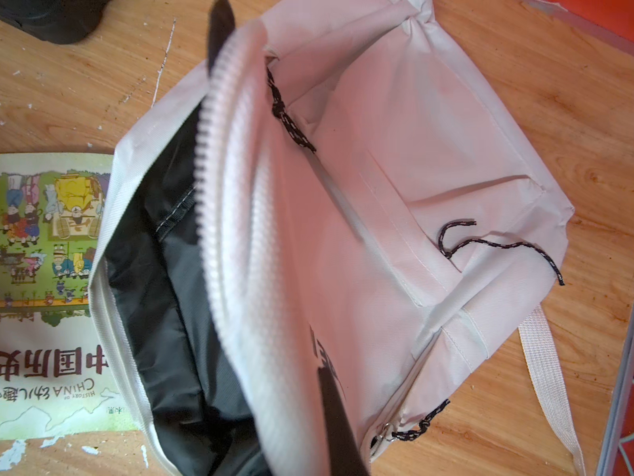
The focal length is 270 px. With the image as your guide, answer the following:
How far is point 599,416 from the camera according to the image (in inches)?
11.54

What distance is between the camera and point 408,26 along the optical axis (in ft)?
0.89

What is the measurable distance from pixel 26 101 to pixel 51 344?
21.4 cm

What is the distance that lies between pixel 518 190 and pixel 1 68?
520mm

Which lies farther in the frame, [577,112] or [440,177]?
[577,112]

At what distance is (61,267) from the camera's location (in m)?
0.24

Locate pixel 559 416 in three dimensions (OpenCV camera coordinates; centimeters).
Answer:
(25.4, 17.5, 28.8)

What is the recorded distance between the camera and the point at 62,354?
0.24 metres

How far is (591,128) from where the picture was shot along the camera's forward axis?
1.007 feet

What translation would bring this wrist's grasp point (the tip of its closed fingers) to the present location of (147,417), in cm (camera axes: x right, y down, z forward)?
(-13.5, 8.8, 12.3)

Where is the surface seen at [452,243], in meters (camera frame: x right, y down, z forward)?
(0.133, 0.005, 0.264)

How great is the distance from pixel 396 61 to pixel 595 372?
37.6 centimetres

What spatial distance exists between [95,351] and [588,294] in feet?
1.65

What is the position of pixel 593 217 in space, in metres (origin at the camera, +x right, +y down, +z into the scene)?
(0.311, -0.022, 0.302)

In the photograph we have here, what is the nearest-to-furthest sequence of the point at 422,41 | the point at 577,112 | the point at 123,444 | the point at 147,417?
the point at 147,417
the point at 123,444
the point at 422,41
the point at 577,112

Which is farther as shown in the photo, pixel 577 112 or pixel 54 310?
pixel 577 112

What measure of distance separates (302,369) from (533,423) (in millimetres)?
344

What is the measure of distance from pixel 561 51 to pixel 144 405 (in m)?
0.55

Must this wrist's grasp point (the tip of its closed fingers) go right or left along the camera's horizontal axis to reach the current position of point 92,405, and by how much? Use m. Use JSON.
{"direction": "left", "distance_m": 0.199}

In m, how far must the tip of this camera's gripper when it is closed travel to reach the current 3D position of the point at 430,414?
0.22

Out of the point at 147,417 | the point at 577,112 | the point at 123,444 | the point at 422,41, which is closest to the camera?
the point at 147,417

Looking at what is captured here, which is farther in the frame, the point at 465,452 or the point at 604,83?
the point at 604,83

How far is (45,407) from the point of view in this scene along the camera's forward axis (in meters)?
0.24

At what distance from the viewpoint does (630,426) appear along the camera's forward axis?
31.7 cm

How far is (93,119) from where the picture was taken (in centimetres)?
25.3

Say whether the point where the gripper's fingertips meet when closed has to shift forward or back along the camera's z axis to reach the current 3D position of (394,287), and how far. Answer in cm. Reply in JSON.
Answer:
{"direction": "forward", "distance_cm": 15.8}

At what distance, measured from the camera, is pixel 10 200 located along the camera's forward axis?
24.2 cm
